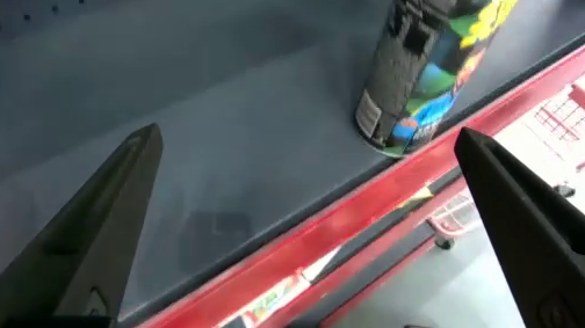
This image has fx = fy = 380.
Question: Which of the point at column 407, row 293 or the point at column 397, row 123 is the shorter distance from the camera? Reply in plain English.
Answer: Comparing how far the point at column 407, row 293 and the point at column 397, row 123 are from the camera, the nearer is the point at column 397, row 123.

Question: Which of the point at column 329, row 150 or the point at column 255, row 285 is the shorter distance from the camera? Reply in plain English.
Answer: Comparing how far the point at column 329, row 150 and the point at column 255, row 285 are from the camera, the nearer is the point at column 255, row 285.

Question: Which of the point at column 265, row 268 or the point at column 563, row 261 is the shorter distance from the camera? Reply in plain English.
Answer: Comparing how far the point at column 265, row 268 and the point at column 563, row 261 are from the camera, the nearer is the point at column 563, row 261.

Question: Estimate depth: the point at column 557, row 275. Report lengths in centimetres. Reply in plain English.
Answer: Measured from the camera, the point at column 557, row 275 is 8.5 cm away.

